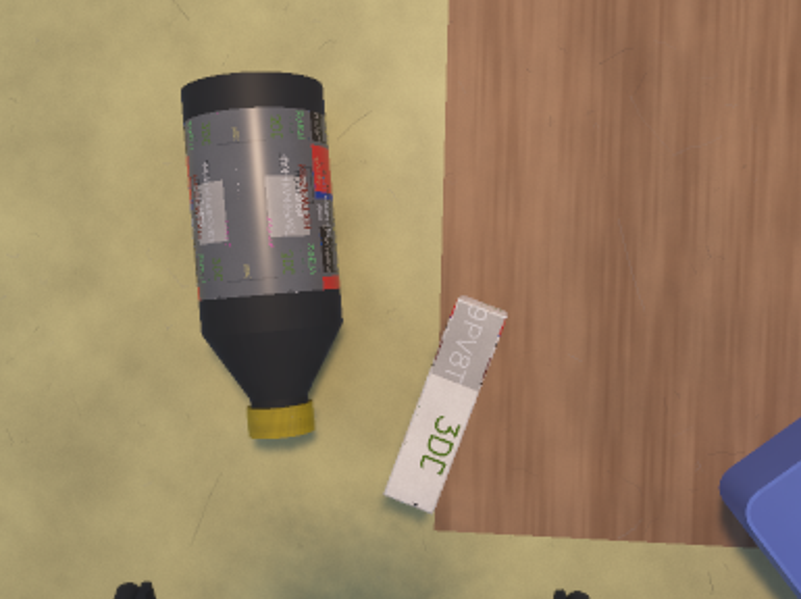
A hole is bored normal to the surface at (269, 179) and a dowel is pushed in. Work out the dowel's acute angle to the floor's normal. 22°
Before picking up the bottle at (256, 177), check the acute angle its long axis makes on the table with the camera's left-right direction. 85°
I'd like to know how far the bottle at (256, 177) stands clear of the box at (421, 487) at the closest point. 4 centimeters
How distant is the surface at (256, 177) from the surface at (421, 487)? 14 centimeters
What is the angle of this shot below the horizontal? 83°
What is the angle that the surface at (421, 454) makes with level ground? 0°
